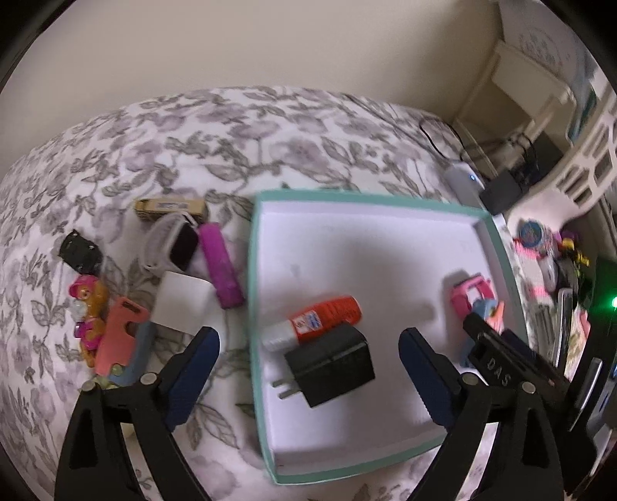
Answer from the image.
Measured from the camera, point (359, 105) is 35 centimetres away.
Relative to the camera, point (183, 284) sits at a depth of 16 centimetres.
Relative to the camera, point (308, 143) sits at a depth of 28 centimetres.
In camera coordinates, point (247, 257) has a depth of 20 centimetres.
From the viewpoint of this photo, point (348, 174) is 26 centimetres away.
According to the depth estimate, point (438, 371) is 7 centimetres from the camera.
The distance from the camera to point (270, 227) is 22 centimetres.
